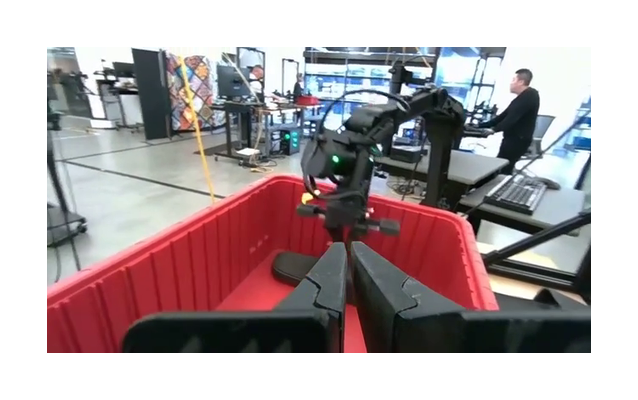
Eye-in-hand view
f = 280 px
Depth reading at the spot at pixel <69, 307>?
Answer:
about 27 centimeters
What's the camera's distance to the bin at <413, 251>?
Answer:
about 60 centimeters
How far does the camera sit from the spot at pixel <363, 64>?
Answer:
about 536 centimeters
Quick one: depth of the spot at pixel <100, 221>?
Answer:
about 233 centimeters
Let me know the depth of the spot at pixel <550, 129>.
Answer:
about 450 centimeters
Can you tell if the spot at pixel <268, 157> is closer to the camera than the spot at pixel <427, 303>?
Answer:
no
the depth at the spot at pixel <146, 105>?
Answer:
about 467 centimeters
